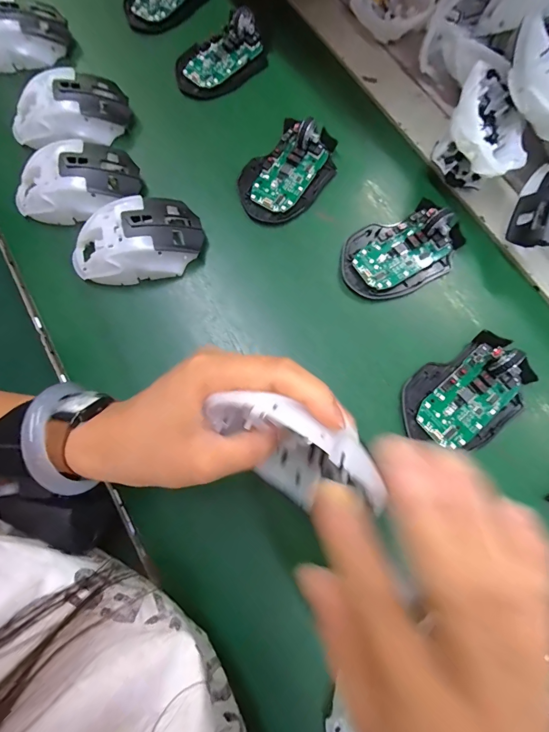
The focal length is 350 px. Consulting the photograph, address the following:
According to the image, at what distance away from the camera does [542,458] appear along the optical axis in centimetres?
33.3

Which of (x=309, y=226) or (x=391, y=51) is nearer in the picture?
(x=309, y=226)

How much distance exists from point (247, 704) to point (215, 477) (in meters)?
0.201

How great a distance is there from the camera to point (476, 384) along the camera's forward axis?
281 millimetres

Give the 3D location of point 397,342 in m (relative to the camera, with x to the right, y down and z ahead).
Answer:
(0.107, -0.020, 0.303)

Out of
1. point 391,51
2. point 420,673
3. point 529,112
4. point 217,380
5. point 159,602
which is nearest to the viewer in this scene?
point 420,673

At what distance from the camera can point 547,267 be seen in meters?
0.317

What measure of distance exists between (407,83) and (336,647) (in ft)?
1.611

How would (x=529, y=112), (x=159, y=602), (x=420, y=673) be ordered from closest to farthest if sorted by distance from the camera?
(x=420, y=673) < (x=159, y=602) < (x=529, y=112)

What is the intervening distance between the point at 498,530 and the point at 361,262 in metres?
0.233

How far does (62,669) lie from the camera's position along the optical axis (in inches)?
5.49

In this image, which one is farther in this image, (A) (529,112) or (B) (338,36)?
(B) (338,36)

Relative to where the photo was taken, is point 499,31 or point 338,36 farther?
point 338,36

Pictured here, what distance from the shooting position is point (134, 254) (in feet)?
0.953

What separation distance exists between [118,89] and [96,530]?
1.314ft

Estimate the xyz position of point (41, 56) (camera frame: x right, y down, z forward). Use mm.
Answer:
(-241, -320, 361)

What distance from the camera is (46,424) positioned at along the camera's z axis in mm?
191

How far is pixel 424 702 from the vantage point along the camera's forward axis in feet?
0.365

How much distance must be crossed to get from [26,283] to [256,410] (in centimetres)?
28.7

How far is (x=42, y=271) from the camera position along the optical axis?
31.9 centimetres

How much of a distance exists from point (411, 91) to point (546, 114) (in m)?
0.158

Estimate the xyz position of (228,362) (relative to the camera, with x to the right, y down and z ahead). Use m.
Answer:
(-0.022, -0.001, 0.167)

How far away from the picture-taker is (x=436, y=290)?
1.021 feet
